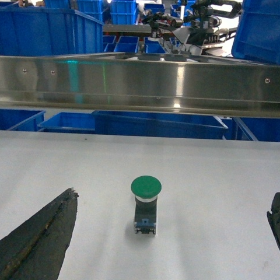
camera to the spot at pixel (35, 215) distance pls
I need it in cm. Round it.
Approx. 8 centimeters
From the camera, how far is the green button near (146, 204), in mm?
Approx. 290 millimeters
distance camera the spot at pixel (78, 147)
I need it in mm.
Approx. 497 millimeters
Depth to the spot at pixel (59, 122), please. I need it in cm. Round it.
Approx. 144 centimeters
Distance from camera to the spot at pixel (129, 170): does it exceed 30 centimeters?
Yes
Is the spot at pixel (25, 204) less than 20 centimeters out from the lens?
No
